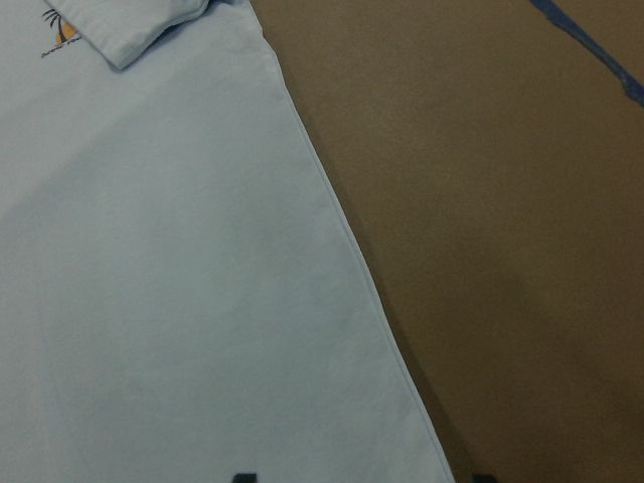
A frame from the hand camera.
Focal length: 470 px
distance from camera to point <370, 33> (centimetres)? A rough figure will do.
31 cm
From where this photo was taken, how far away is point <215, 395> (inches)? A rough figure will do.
9 in
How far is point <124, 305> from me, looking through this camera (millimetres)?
276 mm
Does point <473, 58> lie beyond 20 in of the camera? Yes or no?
no
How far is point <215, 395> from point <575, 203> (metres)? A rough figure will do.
0.21 m
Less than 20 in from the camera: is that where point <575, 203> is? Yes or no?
yes
